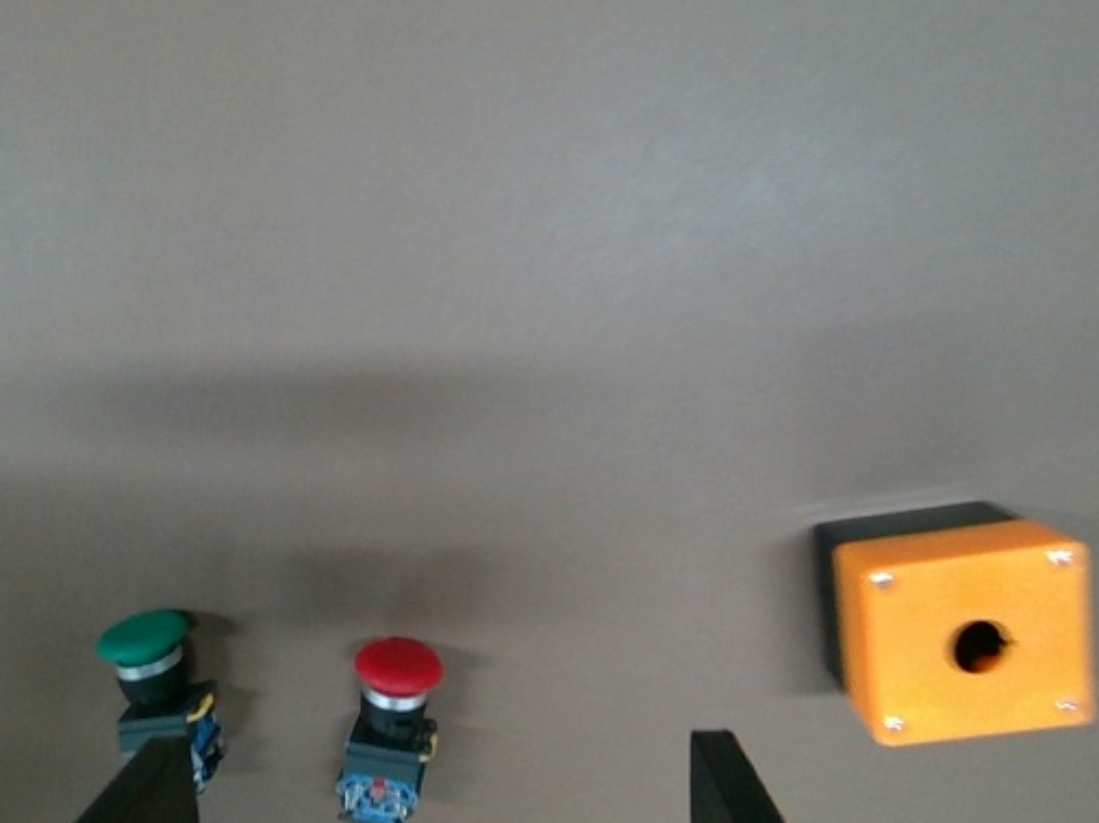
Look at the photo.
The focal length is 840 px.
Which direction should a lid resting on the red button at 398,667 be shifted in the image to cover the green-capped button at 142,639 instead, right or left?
left
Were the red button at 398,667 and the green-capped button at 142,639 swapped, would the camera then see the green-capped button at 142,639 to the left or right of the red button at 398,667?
right
